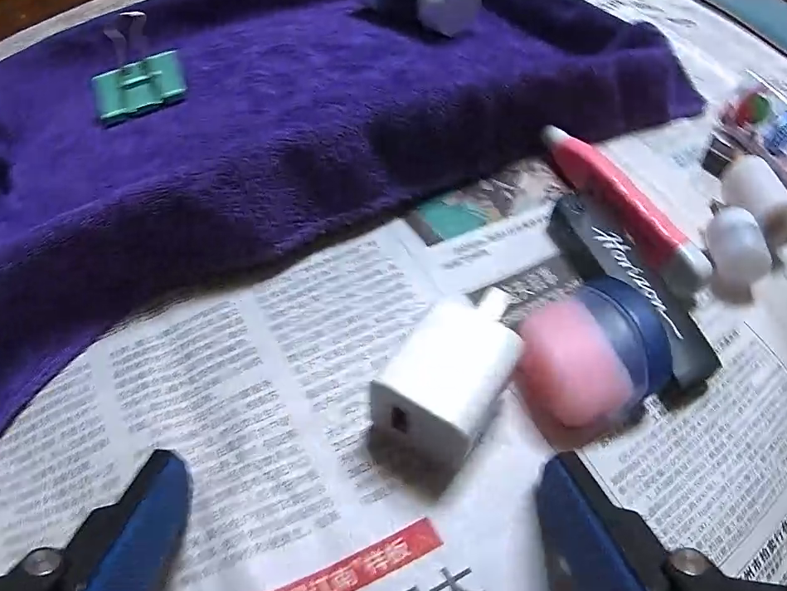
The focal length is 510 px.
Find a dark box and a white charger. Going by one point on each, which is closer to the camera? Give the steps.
Dark box: pixel (692, 349), depth ≈ 12.8 cm
White charger: pixel (442, 387), depth ≈ 10.6 cm
Compare the depths: 10.6 < 12.8
Answer: white charger
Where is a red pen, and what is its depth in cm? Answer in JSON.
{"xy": [627, 202], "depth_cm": 15.8}
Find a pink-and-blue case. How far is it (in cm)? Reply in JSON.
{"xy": [586, 362], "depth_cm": 11.8}
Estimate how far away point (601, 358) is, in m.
0.118
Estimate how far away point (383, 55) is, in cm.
24.1
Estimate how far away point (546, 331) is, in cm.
12.4
